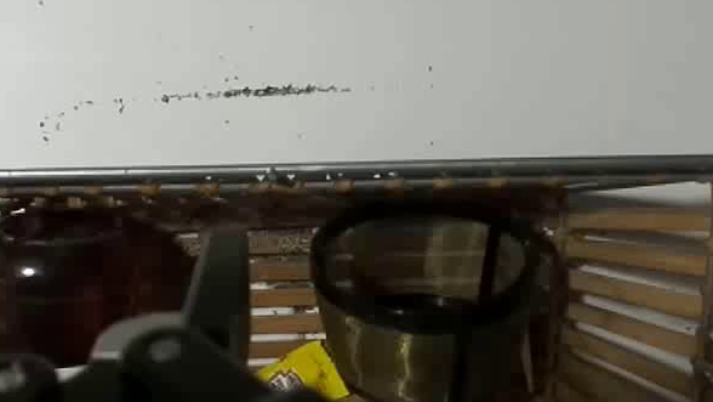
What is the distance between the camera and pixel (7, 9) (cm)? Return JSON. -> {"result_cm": 36.2}
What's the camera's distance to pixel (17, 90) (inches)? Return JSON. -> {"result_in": 14.7}
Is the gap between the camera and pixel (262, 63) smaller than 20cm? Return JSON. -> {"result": false}
